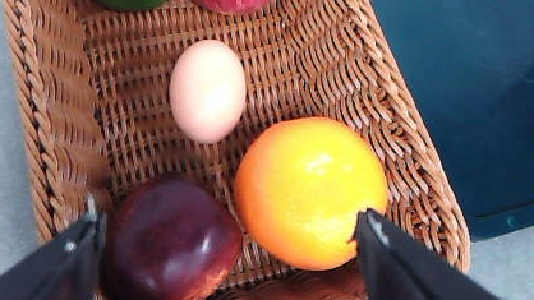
Q1. what depth is the basket at
Use centimeters. Tell me briefly.
A1. It's about 35.3 centimetres away.

Q2. The small egg width? Use centimeters. Tell me briefly.
A2. Around 4.3 centimetres, I'd say.

Q3. If you stretched a string from the small egg at (207, 86) straight to the basket at (93, 64), how long would it be? Use centimeters. Tell me briefly.
A3. I get 8.2 centimetres.

